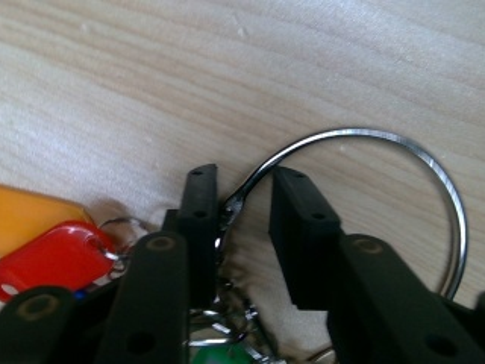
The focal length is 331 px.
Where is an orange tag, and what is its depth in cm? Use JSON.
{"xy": [11, 217], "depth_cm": 10.5}
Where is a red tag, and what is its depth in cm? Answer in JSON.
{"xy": [50, 263], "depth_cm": 9.9}
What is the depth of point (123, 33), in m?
0.099
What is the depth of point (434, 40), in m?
0.099
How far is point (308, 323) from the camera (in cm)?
11.9
